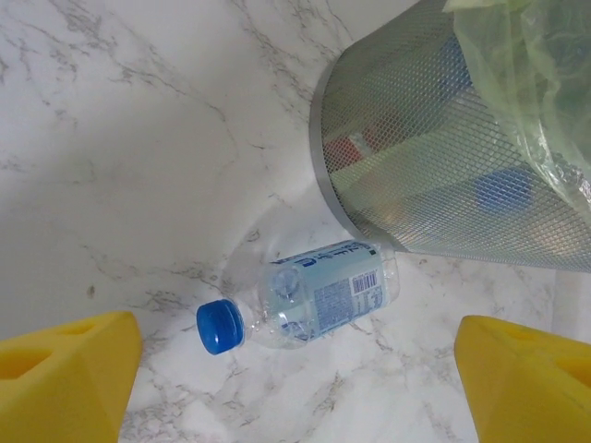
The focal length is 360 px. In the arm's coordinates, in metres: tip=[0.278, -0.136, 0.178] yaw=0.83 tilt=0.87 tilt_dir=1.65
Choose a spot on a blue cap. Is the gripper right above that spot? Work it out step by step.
Blue cap: at (220, 325)
Going straight down, the gripper lands at: (131, 281)
Offset right in the image ~ 0.042 m
Offset up in the image ~ -0.025 m
Image right, in the arm's axes = (cos(yaw), sin(yaw)) = (cos(0.83), sin(0.83)) = (0.675, 0.738)
Image up, in the arm's axes = (-sin(yaw), cos(yaw)) = (-0.738, 0.675)
Move = offset right * image right + offset up * image up = 0.042 * (0.675, 0.738) + (-0.025) * (-0.738, 0.675) = (0.047, 0.014) m
New position = tip + move = (0.278, -0.136) + (0.047, 0.014) = (0.325, -0.122) m
Length of the move = sqrt(0.047**2 + 0.014**2) = 0.049 m
Lined up (within 0.02 m)? 0.049 >= 0.02, so no
